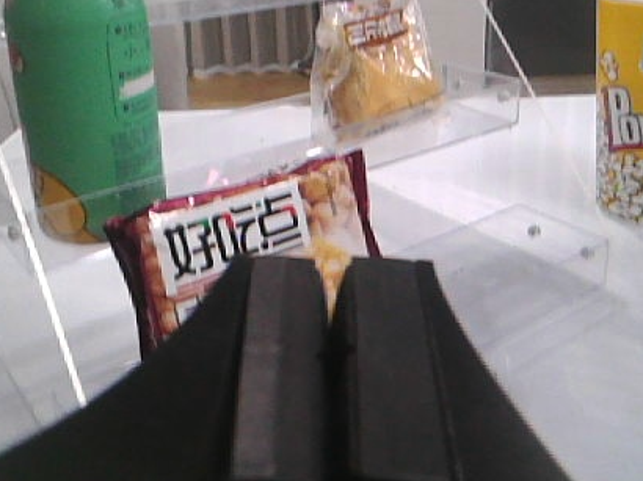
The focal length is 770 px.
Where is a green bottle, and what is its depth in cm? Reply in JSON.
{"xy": [76, 14], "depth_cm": 34.5}
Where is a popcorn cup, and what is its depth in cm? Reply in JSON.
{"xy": [637, 108], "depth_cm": 57.2}
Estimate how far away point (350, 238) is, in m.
0.41
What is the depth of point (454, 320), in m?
0.10
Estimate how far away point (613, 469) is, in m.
0.37
